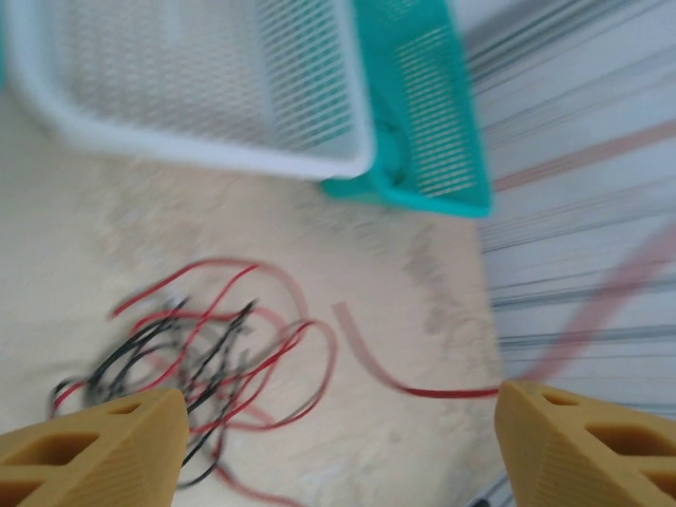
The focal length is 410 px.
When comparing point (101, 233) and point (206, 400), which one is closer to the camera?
point (101, 233)

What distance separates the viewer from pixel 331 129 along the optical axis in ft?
1.275

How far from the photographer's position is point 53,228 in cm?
28.1

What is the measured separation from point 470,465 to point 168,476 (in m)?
0.601

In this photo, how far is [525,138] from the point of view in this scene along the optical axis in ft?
2.489

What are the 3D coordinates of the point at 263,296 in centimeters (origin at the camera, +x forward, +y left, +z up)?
(39.2, 6.7, -4.3)

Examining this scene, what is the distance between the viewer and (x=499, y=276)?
0.788 meters

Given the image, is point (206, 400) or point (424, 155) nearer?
point (206, 400)

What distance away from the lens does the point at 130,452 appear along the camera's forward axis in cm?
7.1

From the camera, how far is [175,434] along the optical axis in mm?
90

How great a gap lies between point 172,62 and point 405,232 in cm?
35.8

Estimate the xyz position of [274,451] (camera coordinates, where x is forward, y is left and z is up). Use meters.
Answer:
(0.365, 0.053, -0.179)

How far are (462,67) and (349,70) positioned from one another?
0.286 meters

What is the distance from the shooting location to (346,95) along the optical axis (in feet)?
1.255

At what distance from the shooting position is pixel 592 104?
685 mm

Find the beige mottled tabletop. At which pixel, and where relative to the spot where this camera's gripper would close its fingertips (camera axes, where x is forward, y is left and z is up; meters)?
[423,264], offset (0.507, -0.129, 0.014)

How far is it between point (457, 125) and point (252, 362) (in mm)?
437

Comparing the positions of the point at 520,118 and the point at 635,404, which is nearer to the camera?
the point at 635,404
